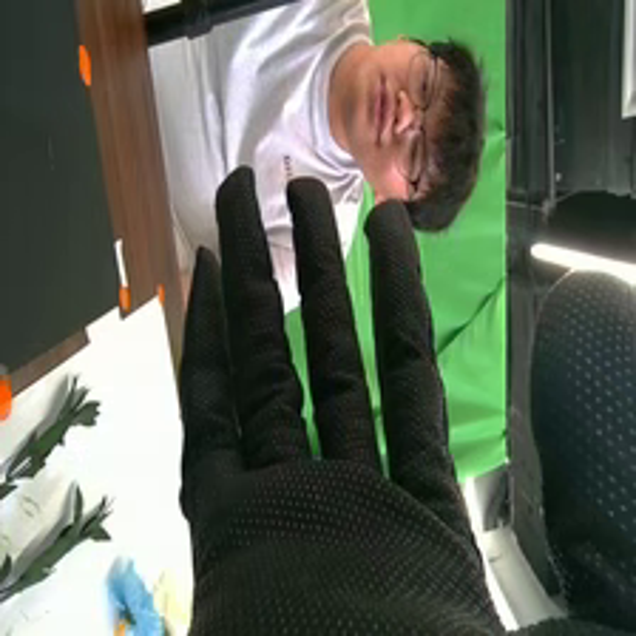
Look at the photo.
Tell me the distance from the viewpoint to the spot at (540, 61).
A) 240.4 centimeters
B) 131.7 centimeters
A
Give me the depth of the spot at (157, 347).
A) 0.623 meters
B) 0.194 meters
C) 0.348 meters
C
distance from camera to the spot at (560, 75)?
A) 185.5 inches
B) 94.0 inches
B
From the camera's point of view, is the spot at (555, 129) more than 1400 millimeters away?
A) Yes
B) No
A
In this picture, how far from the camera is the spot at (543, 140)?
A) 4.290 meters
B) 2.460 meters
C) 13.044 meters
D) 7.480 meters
B
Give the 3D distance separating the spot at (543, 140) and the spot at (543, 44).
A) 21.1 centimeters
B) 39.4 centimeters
B
